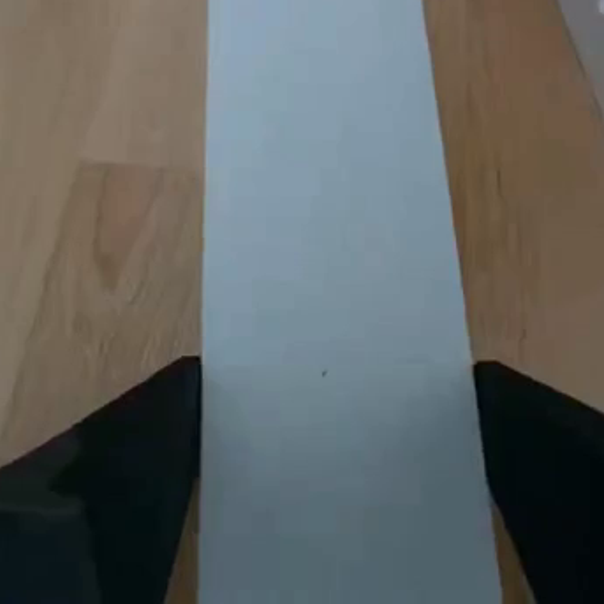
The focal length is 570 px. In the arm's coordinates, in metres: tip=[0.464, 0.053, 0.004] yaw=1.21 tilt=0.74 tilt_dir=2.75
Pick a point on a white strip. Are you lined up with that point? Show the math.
White strip: pixel (347, 508)
Spot straight below the gripper: (341, 386)
Error right in the picture ≈ 0.000 m
Error up in the picture ≈ -0.022 m
Picture right, in the arm's axes = (cos(yaw), sin(yaw)) = (cos(1.21), sin(1.21)) = (0.353, 0.936)
Picture up, in the arm's axes = (-sin(yaw), cos(yaw)) = (-0.936, 0.353)
Move = error right × picture right + error up × picture up = 0.000 × (0.353, 0.936) + (-0.022) × (-0.936, 0.353) = (0.021, -0.008) m
Goal = tip + move = (0.464, 0.053) + (0.021, -0.008) = (0.485, 0.045) m
Distance to move = √(0.021² + (-0.008)²) = 0.022 m
Lined up (within 0.02 m)? 0.022 ≥ 0.02, so no
